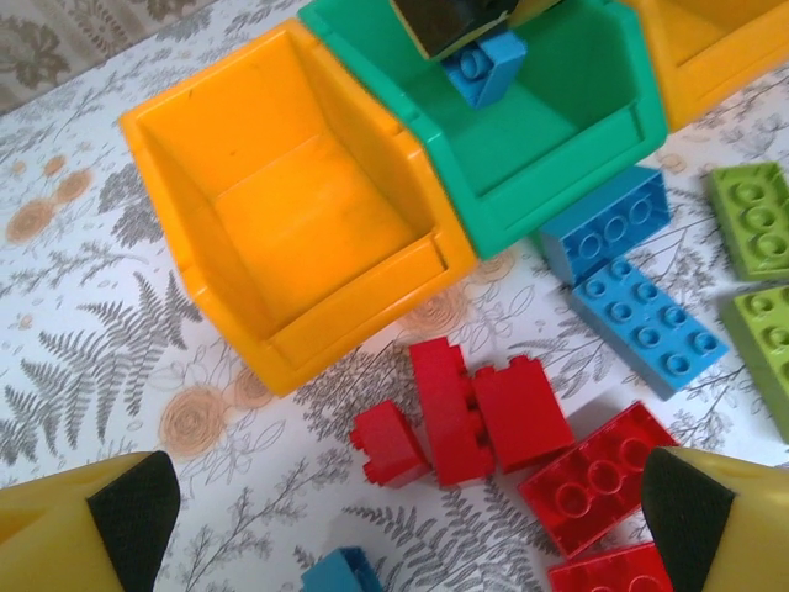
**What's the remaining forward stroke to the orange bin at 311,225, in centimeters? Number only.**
22.5

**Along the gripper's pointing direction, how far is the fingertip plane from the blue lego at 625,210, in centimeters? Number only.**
16.6

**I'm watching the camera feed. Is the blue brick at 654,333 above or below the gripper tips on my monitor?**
above

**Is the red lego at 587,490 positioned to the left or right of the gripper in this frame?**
right

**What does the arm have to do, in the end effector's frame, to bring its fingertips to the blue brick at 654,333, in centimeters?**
11.2 right, 3.6 down, 11.6 forward

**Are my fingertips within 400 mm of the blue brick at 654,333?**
yes

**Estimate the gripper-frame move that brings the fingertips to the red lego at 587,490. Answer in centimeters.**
7.4 right, 8.3 down, 7.1 forward

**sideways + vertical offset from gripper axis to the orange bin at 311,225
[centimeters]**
5.8 left, 2.1 down

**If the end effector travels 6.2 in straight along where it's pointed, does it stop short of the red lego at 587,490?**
no

